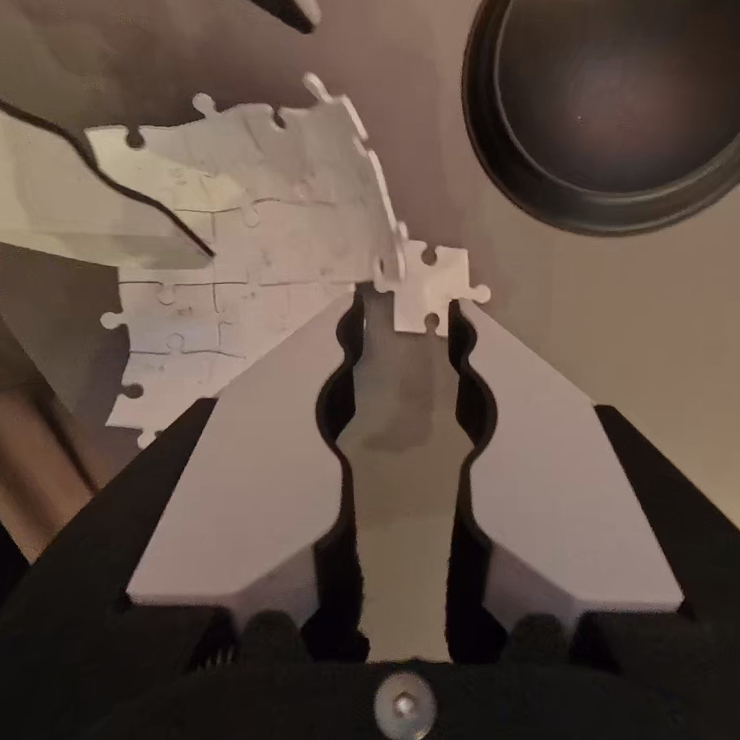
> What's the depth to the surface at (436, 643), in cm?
About 20.2 centimetres.
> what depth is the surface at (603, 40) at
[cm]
Its depth is about 13.1 centimetres.
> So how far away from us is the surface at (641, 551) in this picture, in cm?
About 6.7 centimetres.
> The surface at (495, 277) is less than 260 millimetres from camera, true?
yep
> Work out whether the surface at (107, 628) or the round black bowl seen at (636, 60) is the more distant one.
Farther: the round black bowl seen at (636, 60)
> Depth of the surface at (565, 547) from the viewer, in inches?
Roughly 2.7 inches.
